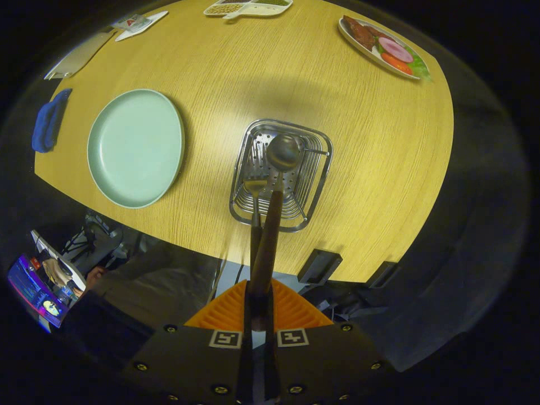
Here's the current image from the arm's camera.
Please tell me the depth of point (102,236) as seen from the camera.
0.916 m.
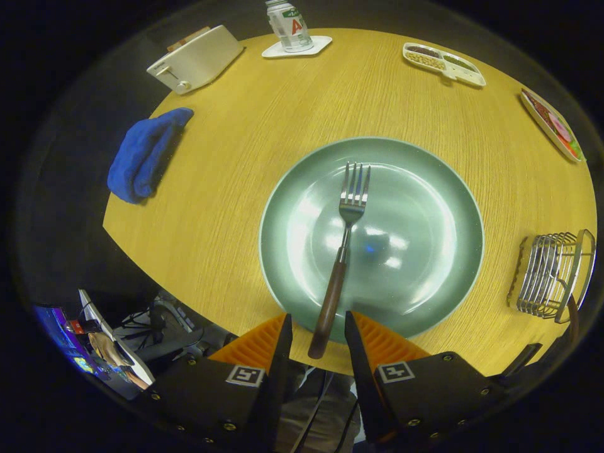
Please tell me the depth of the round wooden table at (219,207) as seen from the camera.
0.240 m.
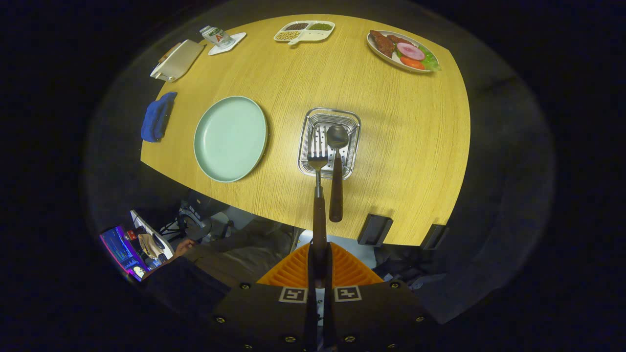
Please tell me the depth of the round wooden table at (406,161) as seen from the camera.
0.291 m.
